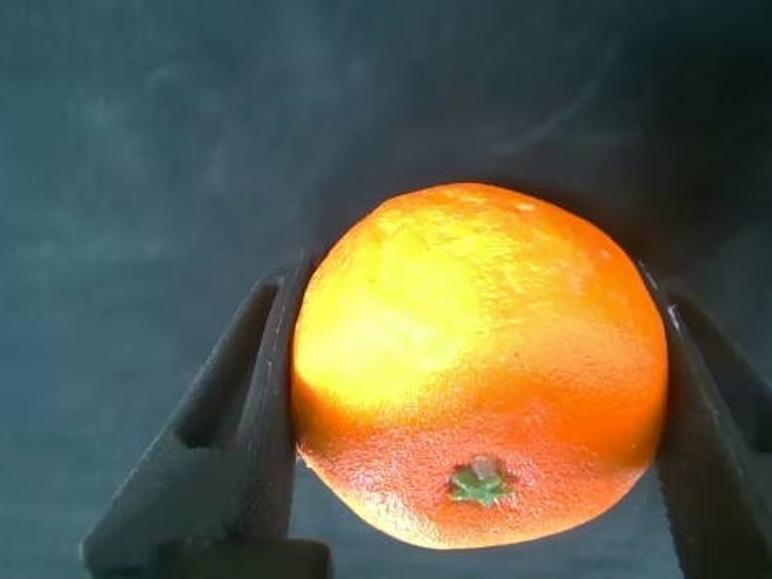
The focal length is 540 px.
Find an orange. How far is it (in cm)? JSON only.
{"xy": [481, 373], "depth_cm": 8.8}
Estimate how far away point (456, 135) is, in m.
0.108
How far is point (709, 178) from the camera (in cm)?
11.1
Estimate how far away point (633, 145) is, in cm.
10.8
